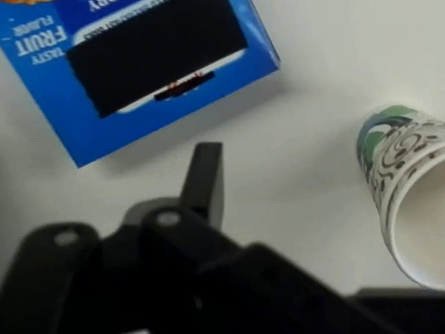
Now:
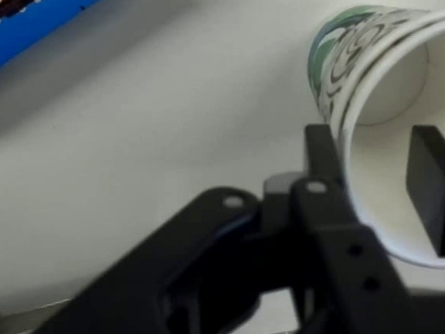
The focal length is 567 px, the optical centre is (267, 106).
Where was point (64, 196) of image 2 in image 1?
hidden
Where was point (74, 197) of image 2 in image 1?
hidden
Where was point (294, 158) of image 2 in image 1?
[337, 203]
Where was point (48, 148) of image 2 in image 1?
[167, 177]
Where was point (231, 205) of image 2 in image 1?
on the gripper
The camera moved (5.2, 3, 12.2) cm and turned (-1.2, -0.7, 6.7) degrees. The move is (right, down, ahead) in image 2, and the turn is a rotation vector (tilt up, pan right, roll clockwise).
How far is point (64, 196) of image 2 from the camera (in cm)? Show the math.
Same point in image 1: hidden, so can't triangulate
Depth by eye ~ 30.0 cm
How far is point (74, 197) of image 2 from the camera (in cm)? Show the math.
Same point in image 1: hidden, so can't triangulate
Depth by eye ~ 30.1 cm
